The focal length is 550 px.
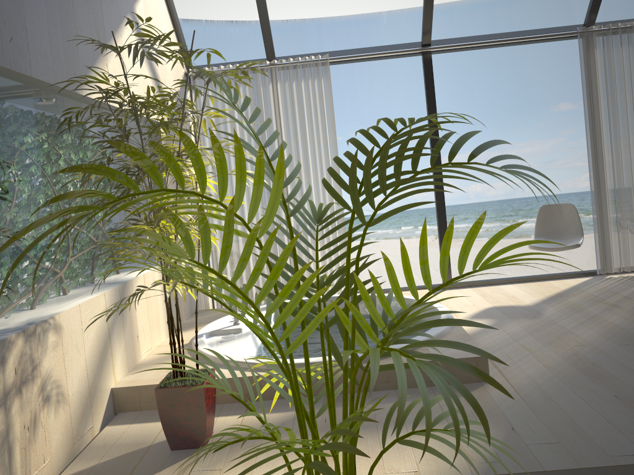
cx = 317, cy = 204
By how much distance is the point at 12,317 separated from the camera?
2015mm

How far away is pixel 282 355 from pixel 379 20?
1488cm

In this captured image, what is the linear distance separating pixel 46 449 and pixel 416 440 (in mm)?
1402

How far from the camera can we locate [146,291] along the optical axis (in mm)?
3260

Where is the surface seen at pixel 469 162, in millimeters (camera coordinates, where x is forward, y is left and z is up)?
(1125, -313, 86)

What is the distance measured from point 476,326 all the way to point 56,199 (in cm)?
68

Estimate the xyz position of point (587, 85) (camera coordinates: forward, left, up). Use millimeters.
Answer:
(4557, -2247, 990)

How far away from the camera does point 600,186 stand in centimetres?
462

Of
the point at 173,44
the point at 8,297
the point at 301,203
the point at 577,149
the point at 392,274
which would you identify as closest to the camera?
the point at 392,274

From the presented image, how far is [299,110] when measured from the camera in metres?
4.68

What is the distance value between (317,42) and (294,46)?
0.63 metres

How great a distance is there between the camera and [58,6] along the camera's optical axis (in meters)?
2.50

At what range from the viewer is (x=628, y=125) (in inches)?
179

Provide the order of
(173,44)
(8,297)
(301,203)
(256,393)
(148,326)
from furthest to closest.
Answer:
(148,326), (256,393), (173,44), (8,297), (301,203)

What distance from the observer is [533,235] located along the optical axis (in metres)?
14.4

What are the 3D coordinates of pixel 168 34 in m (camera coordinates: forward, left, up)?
(2.36, 0.64, 0.74)

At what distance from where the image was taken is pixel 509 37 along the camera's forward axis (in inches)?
183

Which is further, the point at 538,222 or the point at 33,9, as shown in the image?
the point at 538,222

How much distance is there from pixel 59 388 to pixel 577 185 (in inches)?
559

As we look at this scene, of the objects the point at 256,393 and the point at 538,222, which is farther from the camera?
the point at 538,222

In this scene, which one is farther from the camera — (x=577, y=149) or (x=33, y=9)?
(x=577, y=149)

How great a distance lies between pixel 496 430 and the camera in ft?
6.92

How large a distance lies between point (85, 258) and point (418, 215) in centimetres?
1293
